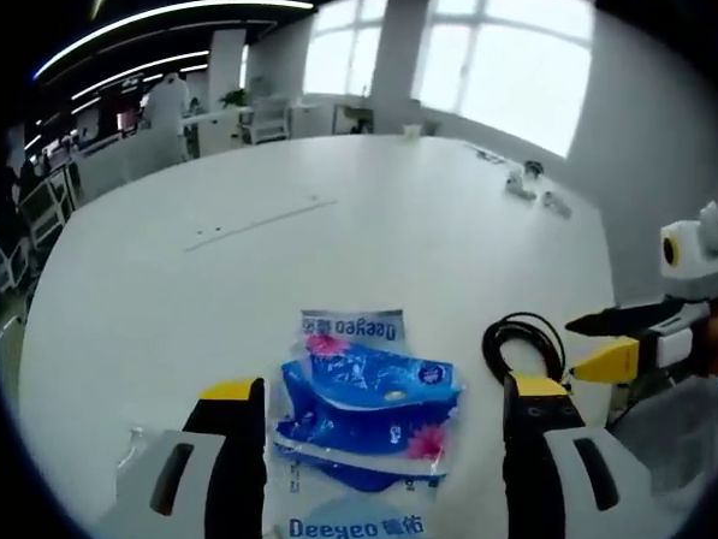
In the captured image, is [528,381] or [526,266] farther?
[526,266]

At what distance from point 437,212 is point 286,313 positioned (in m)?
0.374

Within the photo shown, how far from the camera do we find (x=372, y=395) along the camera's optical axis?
0.585ft

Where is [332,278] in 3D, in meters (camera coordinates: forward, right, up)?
(0.314, -0.033, -0.011)

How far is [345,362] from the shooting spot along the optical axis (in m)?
0.204

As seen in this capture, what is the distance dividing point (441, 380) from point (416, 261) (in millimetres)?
197

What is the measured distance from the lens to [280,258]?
13.14 inches

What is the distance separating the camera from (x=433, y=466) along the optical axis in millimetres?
140

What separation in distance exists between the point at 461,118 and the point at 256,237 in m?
2.450

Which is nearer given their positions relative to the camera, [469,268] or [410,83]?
[469,268]

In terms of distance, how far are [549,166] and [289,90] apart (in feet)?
13.933

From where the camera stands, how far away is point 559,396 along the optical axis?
0.226 ft

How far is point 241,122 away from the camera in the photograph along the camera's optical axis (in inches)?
95.98

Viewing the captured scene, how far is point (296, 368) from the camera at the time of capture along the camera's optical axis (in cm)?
17.2

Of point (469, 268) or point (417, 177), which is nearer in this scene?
point (469, 268)

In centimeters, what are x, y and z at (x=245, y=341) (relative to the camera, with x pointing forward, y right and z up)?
(22.9, -11.3, -7.1)

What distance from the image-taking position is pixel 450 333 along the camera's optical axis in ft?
0.857
